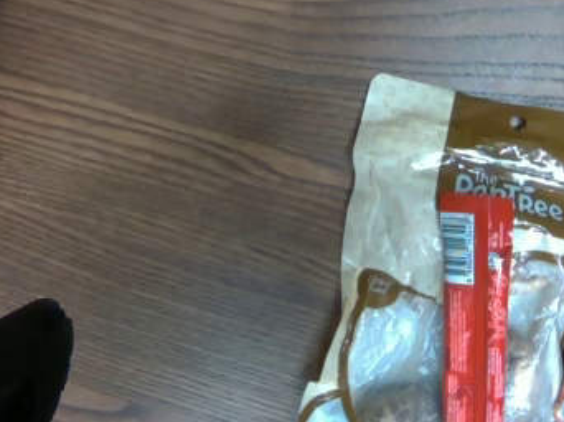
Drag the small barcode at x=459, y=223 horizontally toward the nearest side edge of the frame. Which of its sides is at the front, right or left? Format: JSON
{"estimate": "right"}
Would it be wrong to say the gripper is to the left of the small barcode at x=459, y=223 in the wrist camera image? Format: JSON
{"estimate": "no"}
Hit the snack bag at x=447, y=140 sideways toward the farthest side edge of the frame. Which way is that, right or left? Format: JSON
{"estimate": "left"}
